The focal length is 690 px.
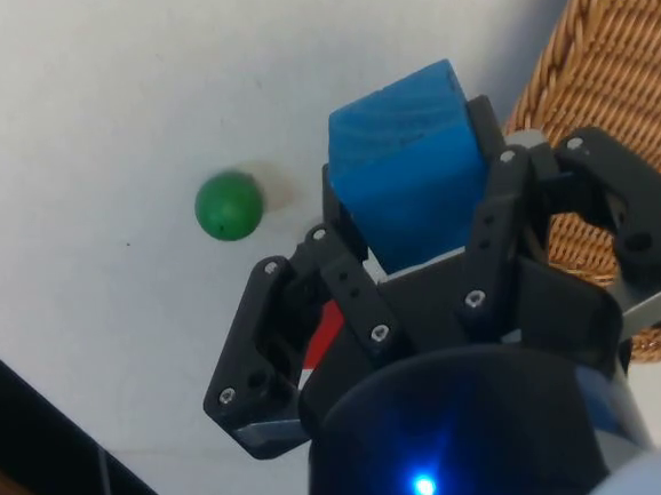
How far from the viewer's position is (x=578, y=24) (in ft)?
1.03

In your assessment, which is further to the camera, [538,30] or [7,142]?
[7,142]

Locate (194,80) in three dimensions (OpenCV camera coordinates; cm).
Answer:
(-7.9, -9.8, 41.1)

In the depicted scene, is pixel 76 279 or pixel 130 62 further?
pixel 76 279

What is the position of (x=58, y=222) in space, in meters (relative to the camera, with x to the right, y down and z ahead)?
(-0.190, -0.018, 0.490)

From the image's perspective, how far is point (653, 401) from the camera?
0.60 metres

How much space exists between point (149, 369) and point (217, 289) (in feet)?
0.41

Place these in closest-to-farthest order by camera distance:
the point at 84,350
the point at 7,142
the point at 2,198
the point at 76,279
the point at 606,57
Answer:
the point at 606,57 < the point at 7,142 < the point at 2,198 < the point at 76,279 < the point at 84,350

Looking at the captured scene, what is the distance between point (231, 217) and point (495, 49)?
0.597 feet

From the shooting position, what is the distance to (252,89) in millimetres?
413

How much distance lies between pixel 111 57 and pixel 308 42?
0.11 metres

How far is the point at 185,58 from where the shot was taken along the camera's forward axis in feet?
1.32

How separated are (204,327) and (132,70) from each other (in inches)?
8.96

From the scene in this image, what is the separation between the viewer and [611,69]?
38.0 cm

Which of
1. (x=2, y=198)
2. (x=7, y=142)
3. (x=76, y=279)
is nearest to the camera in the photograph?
(x=7, y=142)

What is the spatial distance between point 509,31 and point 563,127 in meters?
0.07

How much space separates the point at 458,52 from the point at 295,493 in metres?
0.52

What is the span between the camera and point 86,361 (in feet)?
1.96

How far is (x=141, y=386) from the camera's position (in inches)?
24.37

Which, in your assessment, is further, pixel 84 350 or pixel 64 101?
pixel 84 350

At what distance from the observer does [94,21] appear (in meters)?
0.39

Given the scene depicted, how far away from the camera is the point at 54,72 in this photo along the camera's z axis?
1.348ft

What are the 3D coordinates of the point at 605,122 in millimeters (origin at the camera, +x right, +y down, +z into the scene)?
(157, -71, 400)
